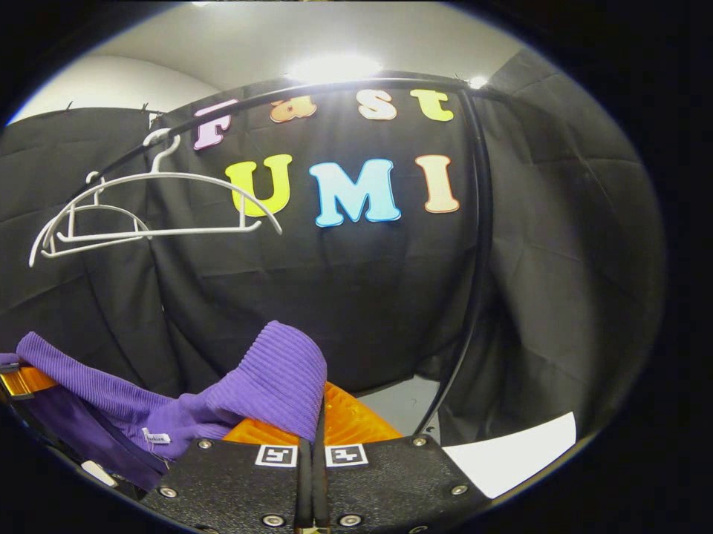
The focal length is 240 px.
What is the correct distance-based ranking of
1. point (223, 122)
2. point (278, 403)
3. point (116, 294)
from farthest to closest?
point (223, 122)
point (116, 294)
point (278, 403)

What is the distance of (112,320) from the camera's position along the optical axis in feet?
2.065

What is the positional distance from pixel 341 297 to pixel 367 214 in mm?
434

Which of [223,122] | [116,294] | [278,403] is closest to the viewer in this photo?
[278,403]

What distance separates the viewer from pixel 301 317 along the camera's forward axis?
106.3cm

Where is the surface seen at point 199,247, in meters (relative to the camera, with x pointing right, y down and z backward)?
(-0.767, -0.118, -0.983)

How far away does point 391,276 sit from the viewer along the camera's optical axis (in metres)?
1.073

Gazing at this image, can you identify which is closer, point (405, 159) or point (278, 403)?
point (278, 403)

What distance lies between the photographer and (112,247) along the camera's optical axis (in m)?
0.688

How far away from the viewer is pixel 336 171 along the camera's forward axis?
3.268 ft

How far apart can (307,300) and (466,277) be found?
2.629ft

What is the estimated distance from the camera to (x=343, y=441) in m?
0.072

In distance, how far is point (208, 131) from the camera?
0.925 metres

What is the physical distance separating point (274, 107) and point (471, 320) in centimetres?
134.0

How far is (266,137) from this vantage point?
3.164 feet

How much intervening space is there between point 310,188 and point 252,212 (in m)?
0.299

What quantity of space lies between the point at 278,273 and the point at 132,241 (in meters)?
0.829

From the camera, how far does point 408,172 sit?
1.006 metres

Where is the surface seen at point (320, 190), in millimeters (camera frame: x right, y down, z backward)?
(-150, -388, -1006)

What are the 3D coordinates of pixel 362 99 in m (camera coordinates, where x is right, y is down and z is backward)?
(0.086, -0.982, -0.941)

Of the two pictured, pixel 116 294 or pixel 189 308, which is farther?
pixel 189 308

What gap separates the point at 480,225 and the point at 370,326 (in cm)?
95.2
